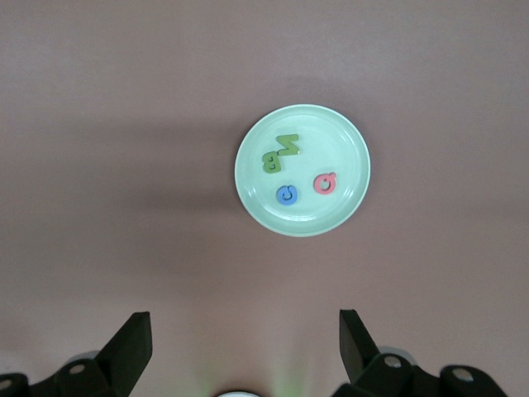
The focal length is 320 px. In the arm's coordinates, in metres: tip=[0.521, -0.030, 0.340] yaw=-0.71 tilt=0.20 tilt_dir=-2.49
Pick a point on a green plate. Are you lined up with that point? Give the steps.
Green plate: at (303, 165)
Where the gripper would land: (265, 171)
Offset right in the picture ≈ 0.057 m
Offset up in the picture ≈ 0.008 m
Picture right, in the arm's axes = (cos(yaw), sin(yaw)) = (cos(-0.71), sin(-0.71)) = (0.758, -0.652)
Picture up, in the arm's axes = (-sin(yaw), cos(yaw)) = (0.652, 0.758)
Move = offset right · picture right + offset up · picture up = 0.057 · (0.758, -0.652) + 0.008 · (0.652, 0.758) = (0.048, -0.031) m
Goal = tip + move = (0.521, -0.030) + (0.048, -0.031) = (0.569, -0.061) m
Distance to move = √(0.048² + (-0.031)²) = 0.057 m
Lined up (within 0.02 m)? 0.057 ≥ 0.02, so no
